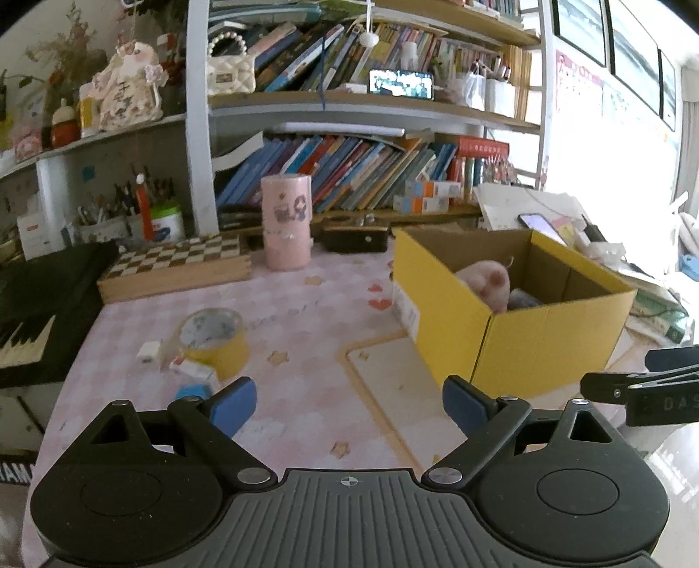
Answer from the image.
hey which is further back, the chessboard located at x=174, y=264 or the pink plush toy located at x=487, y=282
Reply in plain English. Probably the chessboard.
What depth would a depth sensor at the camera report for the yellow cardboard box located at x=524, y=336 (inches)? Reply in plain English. Estimated at 9.6 inches.
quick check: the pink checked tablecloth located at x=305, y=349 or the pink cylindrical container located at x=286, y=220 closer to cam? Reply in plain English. The pink checked tablecloth is in front.
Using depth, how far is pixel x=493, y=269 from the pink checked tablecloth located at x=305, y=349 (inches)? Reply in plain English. That's roughly 10.3 inches.
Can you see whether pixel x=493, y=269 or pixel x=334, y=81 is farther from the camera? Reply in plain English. The farther one is pixel x=334, y=81.
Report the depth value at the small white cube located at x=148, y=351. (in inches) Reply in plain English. 12.7 inches or so.
